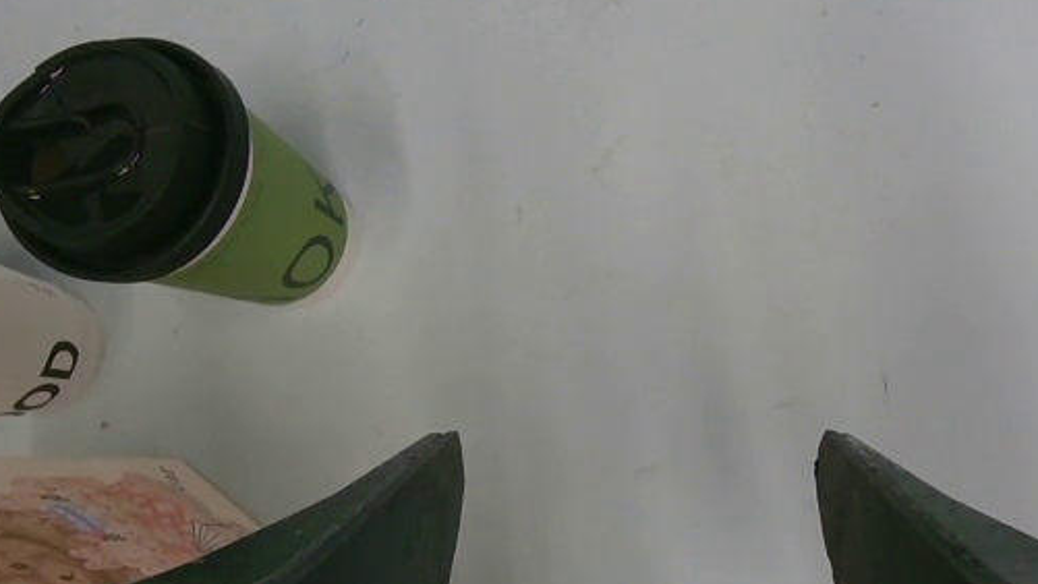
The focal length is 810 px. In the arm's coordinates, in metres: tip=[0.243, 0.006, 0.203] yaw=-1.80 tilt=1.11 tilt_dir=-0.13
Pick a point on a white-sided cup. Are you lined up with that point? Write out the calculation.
White-sided cup: at (23, 363)
Spot straight below the gripper: (726, 480)
Offset right in the image ≈ -0.301 m
Offset up in the image ≈ 0.051 m
Image right, in the arm's axes = (cos(yaw), sin(yaw)) = (cos(-1.80), sin(-1.80)) = (-0.227, -0.974)
Image up, in the arm's axes = (-sin(yaw), cos(yaw)) = (0.974, -0.227)
Move = offset right × image right + offset up × image up = -0.301 × (-0.227, -0.974) + 0.051 × (0.974, -0.227) = (0.118, 0.282) m
Target = tip + move = (0.243, 0.006) + (0.118, 0.282) = (0.361, 0.288) m
Length of the move = √(0.118² + 0.282²) = 0.306 m
Lined up (within 0.02 m)? 0.306 ≥ 0.02, so no
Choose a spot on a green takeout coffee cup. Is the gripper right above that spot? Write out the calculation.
Green takeout coffee cup: at (179, 185)
Spot straight below the gripper: (726, 480)
Offset right in the image ≈ -0.165 m
Offset up in the image ≈ 0.092 m
Image right, in the arm's axes = (cos(yaw), sin(yaw)) = (cos(-1.80), sin(-1.80)) = (-0.227, -0.974)
Image up, in the arm's axes = (-sin(yaw), cos(yaw)) = (0.974, -0.227)
Move = offset right × image right + offset up × image up = -0.165 × (-0.227, -0.974) + 0.092 × (0.974, -0.227) = (0.127, 0.140) m
Target = tip + move = (0.243, 0.006) + (0.127, 0.140) = (0.370, 0.146) m
Length of the move = √(0.127² + 0.140²) = 0.189 m
Lined up (within 0.02 m)? 0.189 ≥ 0.02, so no
